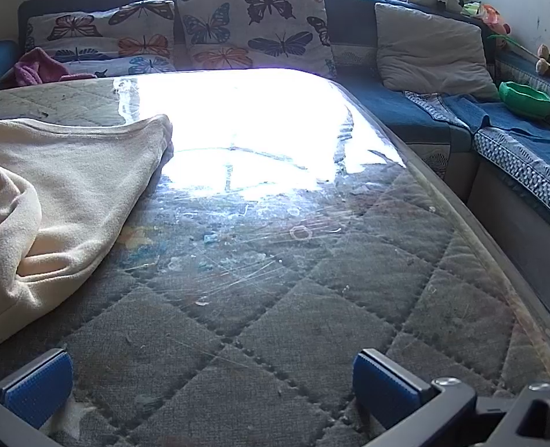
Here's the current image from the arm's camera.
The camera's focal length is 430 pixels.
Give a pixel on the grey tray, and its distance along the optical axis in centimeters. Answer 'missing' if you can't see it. missing
